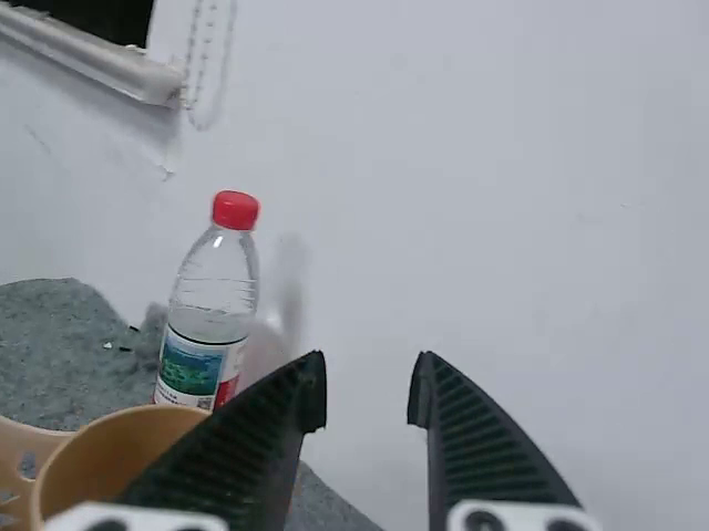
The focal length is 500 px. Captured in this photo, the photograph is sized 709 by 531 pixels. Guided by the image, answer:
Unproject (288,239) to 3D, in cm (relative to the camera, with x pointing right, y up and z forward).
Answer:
(-5.0, 1.6, 41.8)

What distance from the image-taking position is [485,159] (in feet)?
1.069

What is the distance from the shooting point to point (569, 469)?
0.326m

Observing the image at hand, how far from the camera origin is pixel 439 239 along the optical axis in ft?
1.150

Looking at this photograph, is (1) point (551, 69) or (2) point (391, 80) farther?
(2) point (391, 80)

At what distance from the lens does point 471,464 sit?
87 millimetres

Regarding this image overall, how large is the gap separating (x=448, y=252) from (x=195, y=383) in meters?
0.200

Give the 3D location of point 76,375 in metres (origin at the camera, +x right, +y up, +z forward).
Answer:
(-0.238, -0.102, 0.443)

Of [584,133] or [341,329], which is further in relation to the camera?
[341,329]

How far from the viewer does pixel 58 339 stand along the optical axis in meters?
0.477

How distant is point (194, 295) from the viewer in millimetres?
334

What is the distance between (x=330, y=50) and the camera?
37.1 centimetres

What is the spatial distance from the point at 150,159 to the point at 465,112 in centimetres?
31.1

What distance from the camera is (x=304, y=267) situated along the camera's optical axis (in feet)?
1.359

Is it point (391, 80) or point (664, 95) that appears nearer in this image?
point (664, 95)

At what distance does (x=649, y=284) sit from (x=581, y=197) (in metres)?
0.062

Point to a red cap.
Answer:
[235, 209]

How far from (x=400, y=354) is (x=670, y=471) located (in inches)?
7.11
